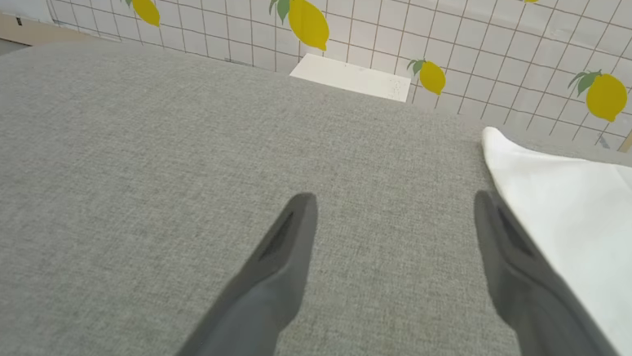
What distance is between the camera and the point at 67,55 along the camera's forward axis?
0.315 metres

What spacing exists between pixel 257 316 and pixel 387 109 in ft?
0.737

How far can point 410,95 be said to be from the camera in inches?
31.05

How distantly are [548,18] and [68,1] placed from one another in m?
0.929

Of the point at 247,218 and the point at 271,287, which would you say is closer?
the point at 271,287

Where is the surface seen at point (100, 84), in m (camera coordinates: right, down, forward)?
(-0.134, -0.059, 0.274)

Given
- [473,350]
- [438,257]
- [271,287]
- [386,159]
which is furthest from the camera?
[386,159]

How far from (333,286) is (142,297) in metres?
0.070

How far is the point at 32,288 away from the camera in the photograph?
0.157 m

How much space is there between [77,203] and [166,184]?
36mm

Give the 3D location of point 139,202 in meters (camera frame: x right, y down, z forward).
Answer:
(-0.077, 0.011, 0.192)

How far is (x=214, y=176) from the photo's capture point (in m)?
0.209

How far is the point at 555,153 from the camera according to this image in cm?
25.5

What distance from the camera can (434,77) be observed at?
753 mm

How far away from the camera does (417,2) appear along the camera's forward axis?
0.679m

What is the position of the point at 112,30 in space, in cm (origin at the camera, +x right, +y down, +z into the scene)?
(-41.8, -30.6, 89.8)

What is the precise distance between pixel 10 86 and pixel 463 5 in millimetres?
628

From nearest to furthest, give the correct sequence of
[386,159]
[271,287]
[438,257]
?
[271,287] < [438,257] < [386,159]

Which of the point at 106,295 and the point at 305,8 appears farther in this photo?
the point at 305,8

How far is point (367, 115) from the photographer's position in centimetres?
27.0

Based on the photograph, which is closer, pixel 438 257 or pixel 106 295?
pixel 106 295

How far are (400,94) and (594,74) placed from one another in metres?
0.352

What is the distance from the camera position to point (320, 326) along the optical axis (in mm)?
149
